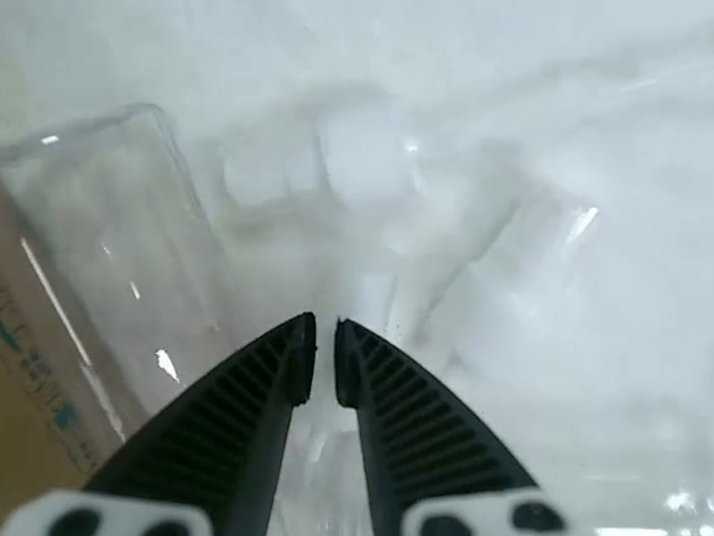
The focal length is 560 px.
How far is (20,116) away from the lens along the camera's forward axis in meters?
0.139

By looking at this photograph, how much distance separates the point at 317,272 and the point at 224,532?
76 mm

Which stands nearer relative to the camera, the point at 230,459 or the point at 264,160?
the point at 230,459

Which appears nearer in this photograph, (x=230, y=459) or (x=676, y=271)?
(x=230, y=459)

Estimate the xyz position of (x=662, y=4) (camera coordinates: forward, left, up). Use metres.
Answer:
(0.119, -0.065, 0.056)

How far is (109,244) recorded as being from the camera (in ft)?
0.481

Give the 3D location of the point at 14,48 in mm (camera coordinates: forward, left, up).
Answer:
(136, 83, 53)

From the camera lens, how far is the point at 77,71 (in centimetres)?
13.6

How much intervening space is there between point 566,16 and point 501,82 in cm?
1.8

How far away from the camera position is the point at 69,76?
13.6 cm

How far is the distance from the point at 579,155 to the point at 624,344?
4.9cm

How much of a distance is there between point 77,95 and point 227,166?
0.040 metres

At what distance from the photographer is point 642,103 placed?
0.125 m

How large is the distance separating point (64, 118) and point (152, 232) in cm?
3.4

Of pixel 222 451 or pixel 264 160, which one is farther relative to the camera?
pixel 264 160

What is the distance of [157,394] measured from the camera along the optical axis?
0.517 ft

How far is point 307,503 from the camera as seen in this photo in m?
0.162

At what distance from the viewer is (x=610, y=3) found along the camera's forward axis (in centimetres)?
12.0

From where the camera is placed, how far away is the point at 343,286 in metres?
0.144

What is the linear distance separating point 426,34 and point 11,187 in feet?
0.364

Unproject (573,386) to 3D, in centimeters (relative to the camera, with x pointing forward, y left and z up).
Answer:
(14.5, -5.6, -3.1)
